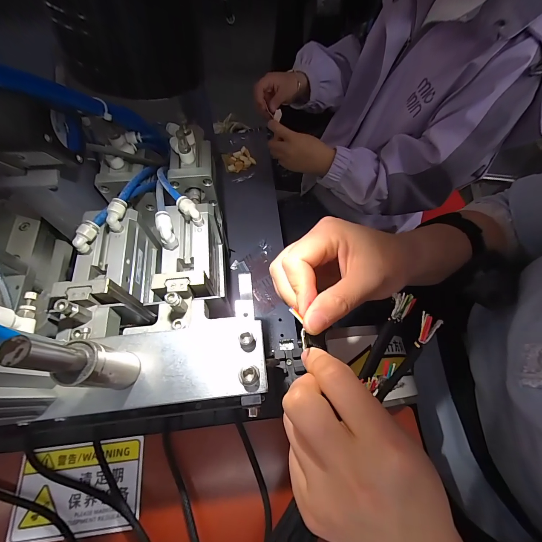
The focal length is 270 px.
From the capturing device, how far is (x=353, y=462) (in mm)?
116

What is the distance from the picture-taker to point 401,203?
41.7 cm

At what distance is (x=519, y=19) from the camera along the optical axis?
298mm

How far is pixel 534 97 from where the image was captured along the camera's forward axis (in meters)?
0.331

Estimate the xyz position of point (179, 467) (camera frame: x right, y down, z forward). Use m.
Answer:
(-0.065, 0.139, 0.194)

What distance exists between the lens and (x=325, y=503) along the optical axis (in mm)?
123

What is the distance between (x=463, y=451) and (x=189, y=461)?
26.2 centimetres

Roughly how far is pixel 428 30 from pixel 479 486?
0.537 meters

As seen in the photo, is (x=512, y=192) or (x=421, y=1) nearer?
(x=512, y=192)

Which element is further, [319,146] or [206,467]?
[319,146]

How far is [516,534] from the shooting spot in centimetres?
25.1

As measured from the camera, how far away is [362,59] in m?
0.451

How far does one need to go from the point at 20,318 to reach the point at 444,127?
488 millimetres

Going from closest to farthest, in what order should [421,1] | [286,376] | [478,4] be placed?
[286,376], [478,4], [421,1]

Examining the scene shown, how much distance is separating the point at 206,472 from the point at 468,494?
0.259 m

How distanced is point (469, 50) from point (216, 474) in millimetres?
521

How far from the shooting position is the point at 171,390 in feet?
0.477

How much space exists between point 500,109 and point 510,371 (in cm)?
32.6

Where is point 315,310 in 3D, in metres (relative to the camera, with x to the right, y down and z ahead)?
(0.026, 0.024, 0.163)

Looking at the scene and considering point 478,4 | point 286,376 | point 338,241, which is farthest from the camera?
point 478,4

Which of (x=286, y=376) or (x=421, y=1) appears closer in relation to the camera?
(x=286, y=376)

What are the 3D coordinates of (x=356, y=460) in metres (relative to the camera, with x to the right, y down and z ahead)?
(0.036, 0.080, 0.116)

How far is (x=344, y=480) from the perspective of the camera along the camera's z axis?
0.116 m
